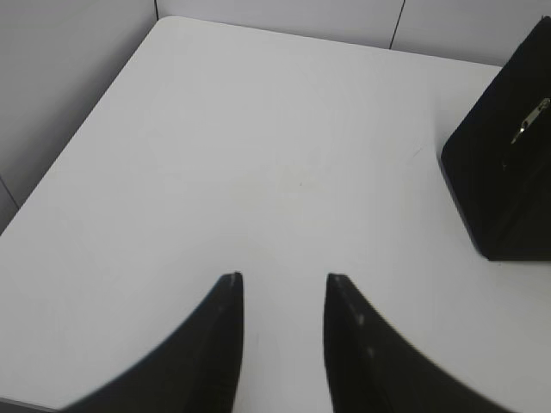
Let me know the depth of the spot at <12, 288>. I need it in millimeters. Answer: 352
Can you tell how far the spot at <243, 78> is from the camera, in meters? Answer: 0.61
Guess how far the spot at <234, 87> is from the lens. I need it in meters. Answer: 0.59
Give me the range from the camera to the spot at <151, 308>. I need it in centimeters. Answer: 35
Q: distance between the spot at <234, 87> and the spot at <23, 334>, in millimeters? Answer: 390
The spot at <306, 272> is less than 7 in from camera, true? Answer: No.
